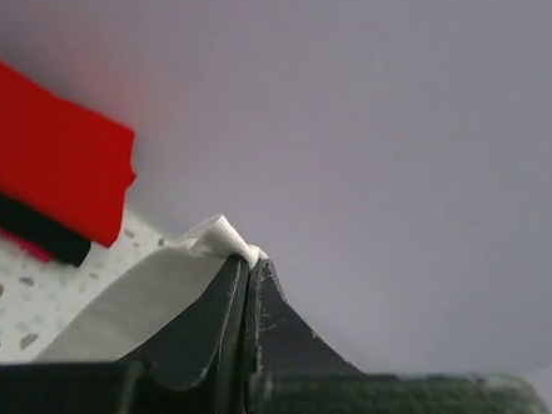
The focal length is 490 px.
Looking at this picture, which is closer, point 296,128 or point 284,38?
point 284,38

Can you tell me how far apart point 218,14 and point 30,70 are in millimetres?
310

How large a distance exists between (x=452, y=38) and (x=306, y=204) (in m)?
0.345

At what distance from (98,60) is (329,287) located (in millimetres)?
567

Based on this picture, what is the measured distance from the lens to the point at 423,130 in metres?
0.728

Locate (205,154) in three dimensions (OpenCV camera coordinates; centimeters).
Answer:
(-11.4, -8.6, 79.0)

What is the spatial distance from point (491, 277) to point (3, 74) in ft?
2.797

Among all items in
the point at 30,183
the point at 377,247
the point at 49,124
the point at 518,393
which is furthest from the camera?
the point at 377,247

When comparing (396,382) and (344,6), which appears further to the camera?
(344,6)

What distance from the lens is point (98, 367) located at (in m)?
0.034

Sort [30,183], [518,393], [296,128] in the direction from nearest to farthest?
[518,393] → [30,183] → [296,128]

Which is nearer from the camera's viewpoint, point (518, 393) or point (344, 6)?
point (518, 393)

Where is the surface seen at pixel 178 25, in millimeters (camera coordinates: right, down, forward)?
(-136, -253, 668)

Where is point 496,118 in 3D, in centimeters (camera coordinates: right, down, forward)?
(32.3, -13.0, 70.6)

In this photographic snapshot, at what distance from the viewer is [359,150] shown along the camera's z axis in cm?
75.9

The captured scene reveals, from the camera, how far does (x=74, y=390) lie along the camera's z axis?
33mm

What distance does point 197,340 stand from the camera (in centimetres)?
8.4

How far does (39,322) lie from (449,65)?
63.6 centimetres

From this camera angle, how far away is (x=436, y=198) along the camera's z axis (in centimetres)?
79.8

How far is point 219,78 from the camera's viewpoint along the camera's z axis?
709mm

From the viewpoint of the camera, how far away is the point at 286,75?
2.286ft

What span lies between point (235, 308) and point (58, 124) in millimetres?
659

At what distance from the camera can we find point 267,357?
7.7cm
